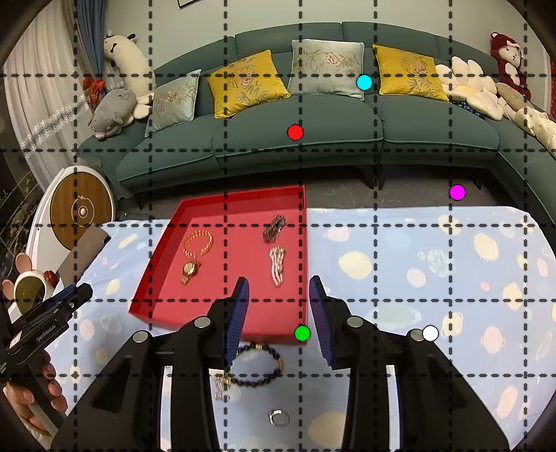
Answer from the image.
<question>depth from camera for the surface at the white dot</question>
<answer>7.3 inches</answer>
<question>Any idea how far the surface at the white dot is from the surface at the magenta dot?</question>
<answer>41.8 inches</answer>
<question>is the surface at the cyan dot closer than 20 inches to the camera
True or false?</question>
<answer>False</answer>
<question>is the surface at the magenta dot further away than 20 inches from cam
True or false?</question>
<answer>True</answer>
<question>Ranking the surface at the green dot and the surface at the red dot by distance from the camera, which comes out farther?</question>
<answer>The surface at the red dot</answer>
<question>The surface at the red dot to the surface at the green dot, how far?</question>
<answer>29.4 inches</answer>
